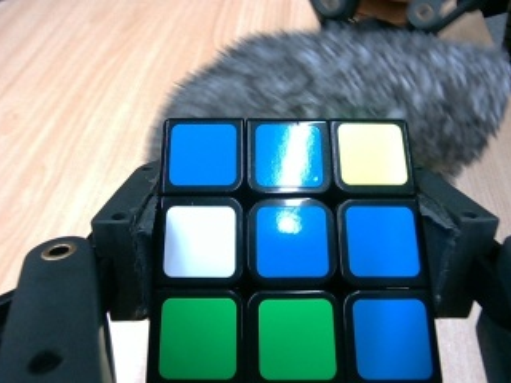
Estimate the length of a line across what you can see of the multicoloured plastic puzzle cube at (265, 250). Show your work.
Real size ≈ 5.9 cm
Opposite edges: (157, 250), (422, 250)
Size in pixels = 422 - 157 = 265 px
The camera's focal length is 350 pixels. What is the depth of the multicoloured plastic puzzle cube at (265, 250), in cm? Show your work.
Depth = focal length * real size / size in pixels = 350 * 5.9 / 265 = 7.8 cm
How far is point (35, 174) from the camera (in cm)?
27.5
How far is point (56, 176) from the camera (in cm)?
27.0
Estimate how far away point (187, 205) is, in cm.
8.1
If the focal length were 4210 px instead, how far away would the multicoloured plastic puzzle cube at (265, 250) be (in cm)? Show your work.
Depth = focal length * real size / size in pixels = 4210 * 5.9 / 265 = 93.7 cm
